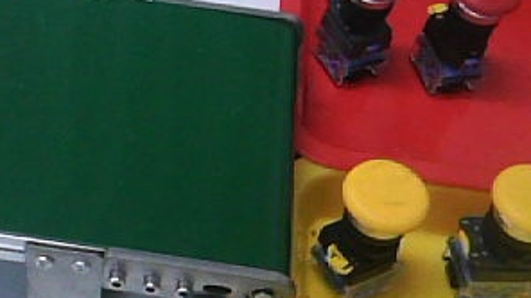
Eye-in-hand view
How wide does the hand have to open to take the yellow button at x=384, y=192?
Roughly 3.6 cm.
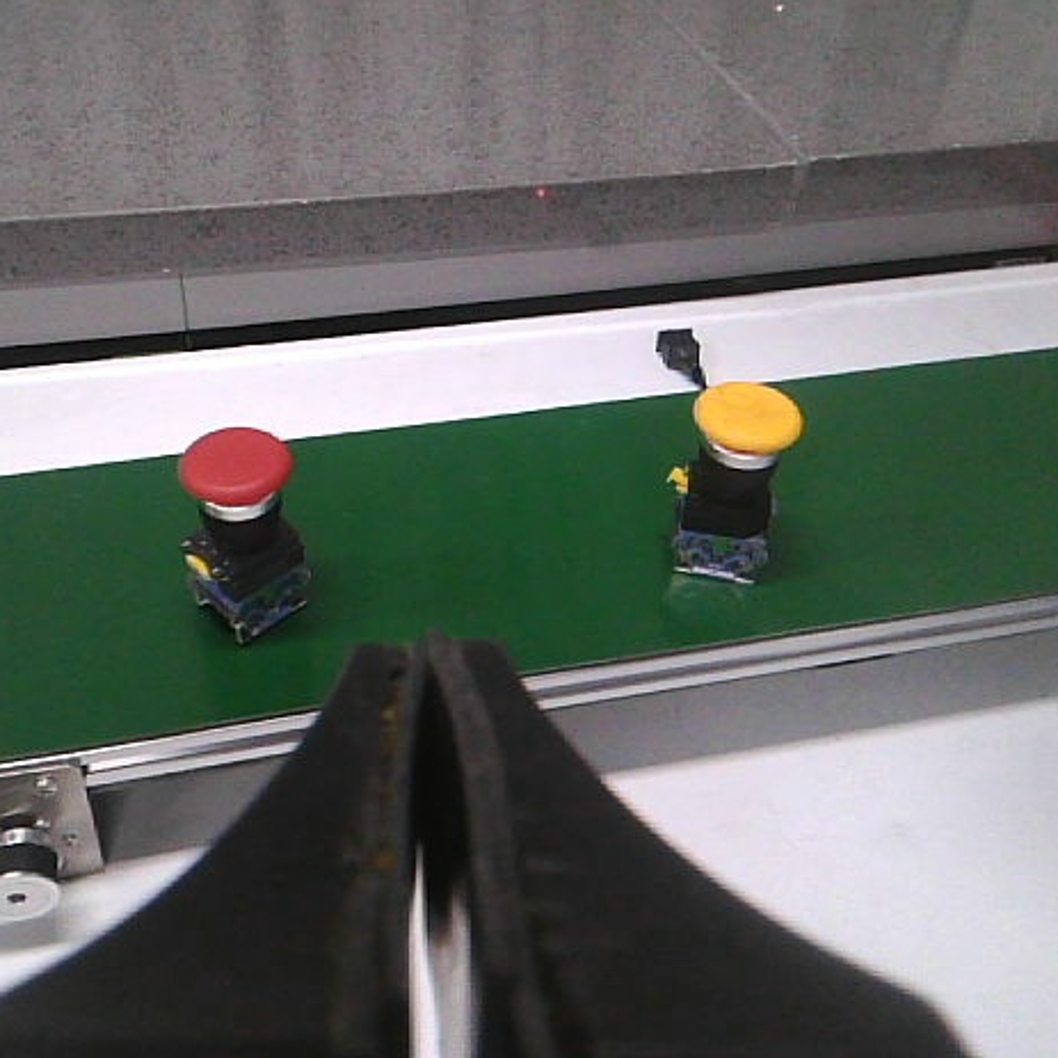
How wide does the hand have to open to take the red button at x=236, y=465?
Roughly 3.8 cm.
